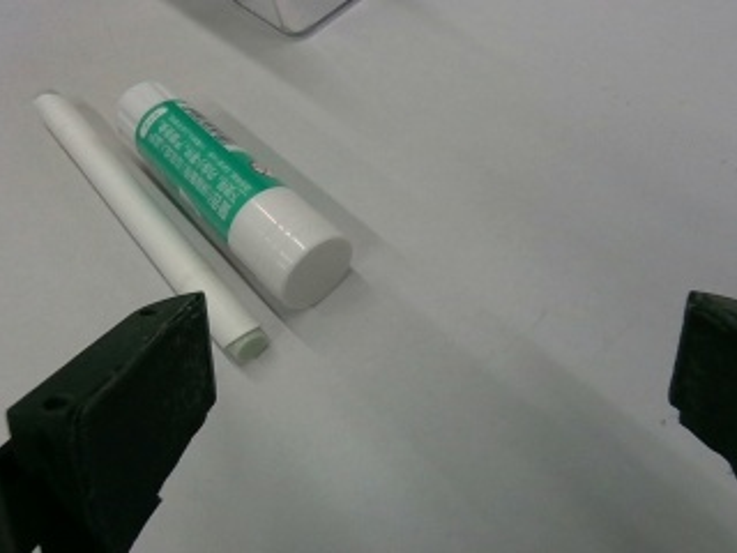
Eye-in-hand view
Q: Please determine how far apart pixel <321, 508> and the glue stick at <233, 192> are. Give it in cm. No need to be exact. Format: JSON
A: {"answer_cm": 9}
